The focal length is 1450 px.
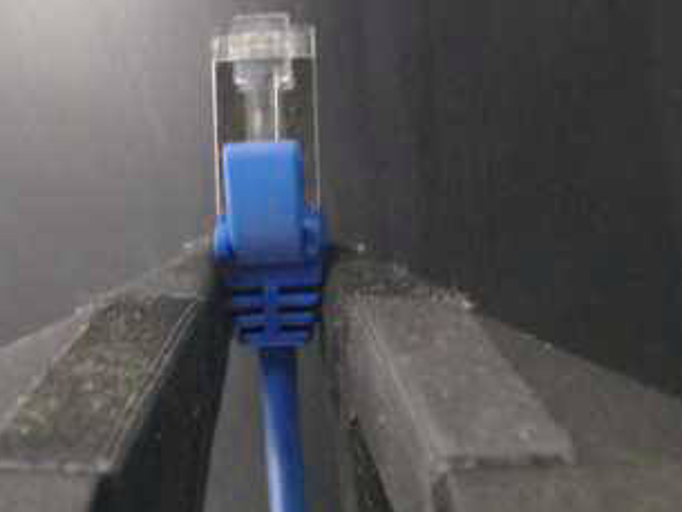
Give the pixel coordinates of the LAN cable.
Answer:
(271, 240)

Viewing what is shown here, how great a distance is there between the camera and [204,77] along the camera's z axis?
0.206 meters

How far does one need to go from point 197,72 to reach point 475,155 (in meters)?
0.041

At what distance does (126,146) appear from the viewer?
20.5 centimetres

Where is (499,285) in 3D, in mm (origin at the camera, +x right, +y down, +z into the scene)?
(22, 4, 200)

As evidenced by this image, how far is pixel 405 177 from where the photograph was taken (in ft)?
0.664

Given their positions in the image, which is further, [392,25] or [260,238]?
[392,25]

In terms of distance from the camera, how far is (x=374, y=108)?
0.204 metres

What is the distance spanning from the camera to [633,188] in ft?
0.657

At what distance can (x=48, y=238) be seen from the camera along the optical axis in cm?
20.4

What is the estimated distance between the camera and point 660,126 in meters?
0.201

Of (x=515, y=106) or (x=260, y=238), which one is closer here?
(x=260, y=238)

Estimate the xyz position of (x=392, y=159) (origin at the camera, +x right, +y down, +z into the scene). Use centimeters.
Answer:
(0.7, -1.3, 20.3)

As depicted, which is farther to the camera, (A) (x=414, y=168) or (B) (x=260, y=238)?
(A) (x=414, y=168)

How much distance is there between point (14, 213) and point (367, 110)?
0.172ft

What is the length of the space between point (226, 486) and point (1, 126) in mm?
61

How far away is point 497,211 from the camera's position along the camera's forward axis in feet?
0.660

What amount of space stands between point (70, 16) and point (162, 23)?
1.4 centimetres
